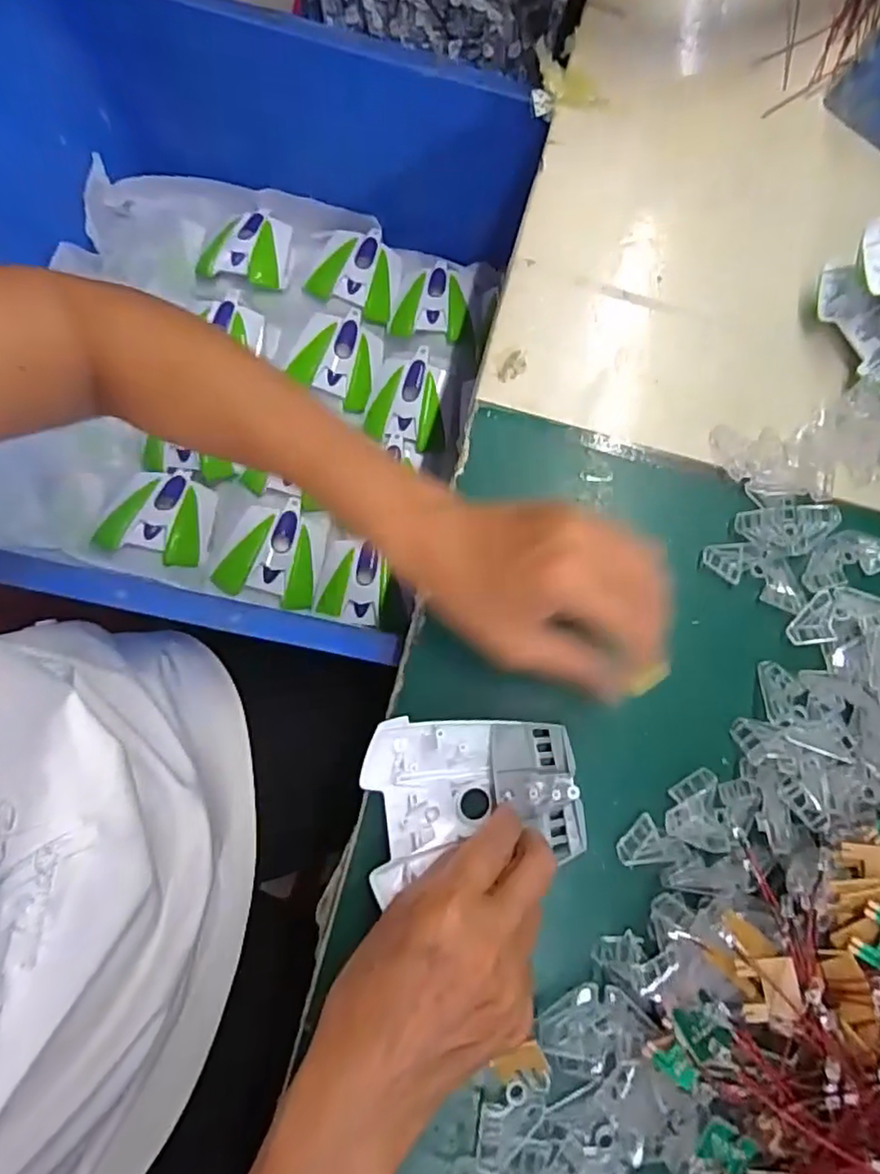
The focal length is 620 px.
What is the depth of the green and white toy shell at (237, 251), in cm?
67.1
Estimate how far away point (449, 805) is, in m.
0.317
